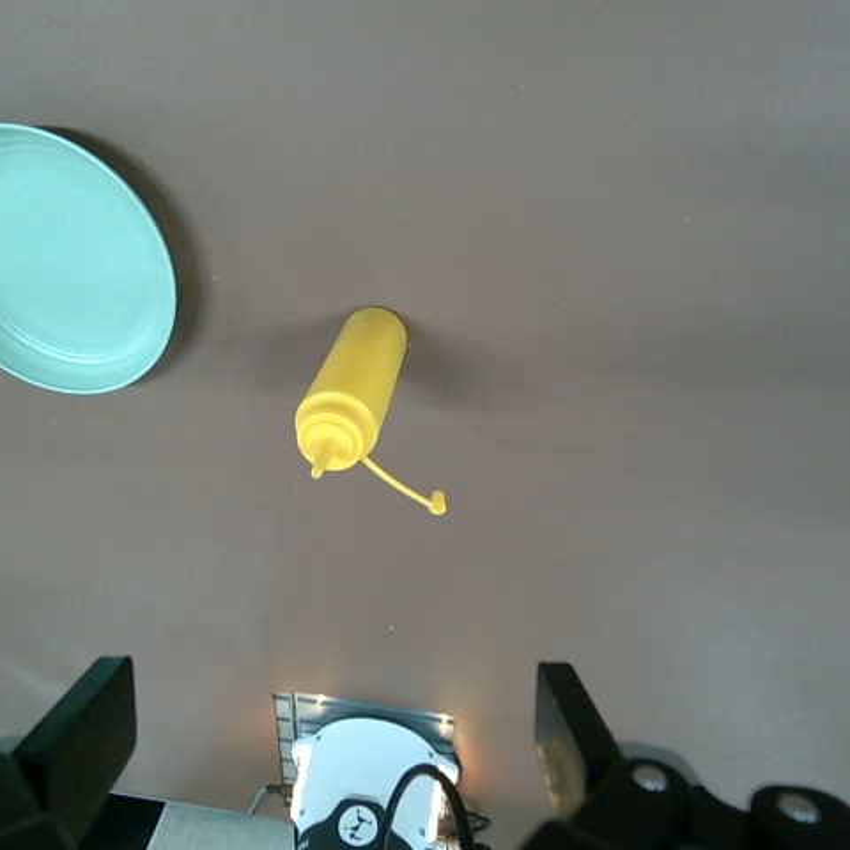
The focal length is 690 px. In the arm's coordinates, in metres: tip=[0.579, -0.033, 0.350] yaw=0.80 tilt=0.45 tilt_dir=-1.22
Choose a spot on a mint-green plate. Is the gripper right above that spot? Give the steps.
Mint-green plate: at (41, 257)
Going straight down, the gripper lands at: (463, 283)
Gap right in the picture: about -0.288 m
Gap up in the picture: about 0.007 m
Picture right, in the arm's axes = (cos(yaw), sin(yaw)) = (cos(0.80), sin(0.80)) = (0.697, 0.717)
Picture up, in the arm's axes = (-sin(yaw), cos(yaw)) = (-0.717, 0.697)
Move = gap right * picture right + gap up * picture up = -0.288 * (0.697, 0.717) + 0.007 * (-0.717, 0.697) = (-0.206, -0.202) m
New position = tip + move = (0.579, -0.033) + (-0.206, -0.202) = (0.373, -0.235) m
Distance to move = sqrt((-0.206)^2 + (-0.202)^2) = 0.289 m
Lined up (within 0.02 m)? 0.289 >= 0.02, so no
